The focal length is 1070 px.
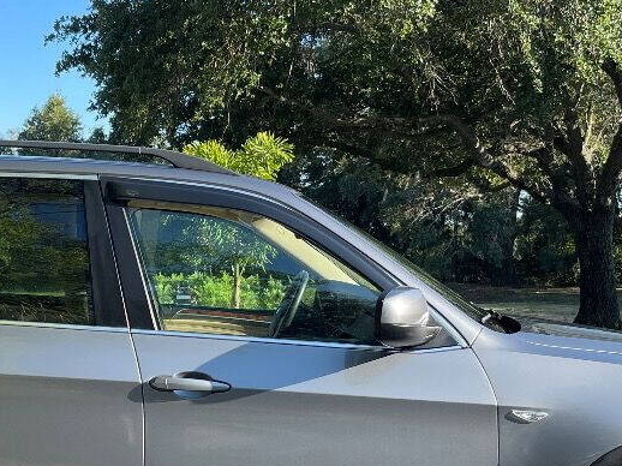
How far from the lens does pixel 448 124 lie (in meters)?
20.2

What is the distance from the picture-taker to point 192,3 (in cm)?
1508

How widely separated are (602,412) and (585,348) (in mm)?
260

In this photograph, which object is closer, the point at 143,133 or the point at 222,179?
the point at 222,179

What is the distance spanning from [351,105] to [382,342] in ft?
55.5

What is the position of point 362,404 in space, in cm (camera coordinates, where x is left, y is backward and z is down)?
(-16, -334, 54)

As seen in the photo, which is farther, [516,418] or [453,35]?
[453,35]

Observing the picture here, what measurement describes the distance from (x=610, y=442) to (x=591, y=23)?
39.3 ft

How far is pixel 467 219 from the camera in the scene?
4597cm

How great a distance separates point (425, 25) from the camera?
49.4 ft

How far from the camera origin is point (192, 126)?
1961cm

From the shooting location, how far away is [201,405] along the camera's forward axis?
328cm

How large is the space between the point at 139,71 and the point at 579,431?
45.6 ft

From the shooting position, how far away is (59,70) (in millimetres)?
19043

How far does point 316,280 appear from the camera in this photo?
355cm

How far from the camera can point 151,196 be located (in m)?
3.56

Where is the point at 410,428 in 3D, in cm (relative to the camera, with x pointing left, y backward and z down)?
(-31, -337, 61)

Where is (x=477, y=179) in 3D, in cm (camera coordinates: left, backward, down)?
(-378, -2505, -121)

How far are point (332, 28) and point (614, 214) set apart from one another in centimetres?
936

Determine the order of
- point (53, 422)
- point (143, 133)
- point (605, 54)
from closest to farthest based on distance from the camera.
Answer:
1. point (53, 422)
2. point (605, 54)
3. point (143, 133)

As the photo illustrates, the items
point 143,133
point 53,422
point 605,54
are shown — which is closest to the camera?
point 53,422

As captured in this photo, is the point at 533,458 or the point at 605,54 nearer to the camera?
the point at 533,458

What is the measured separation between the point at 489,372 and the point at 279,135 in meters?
16.7
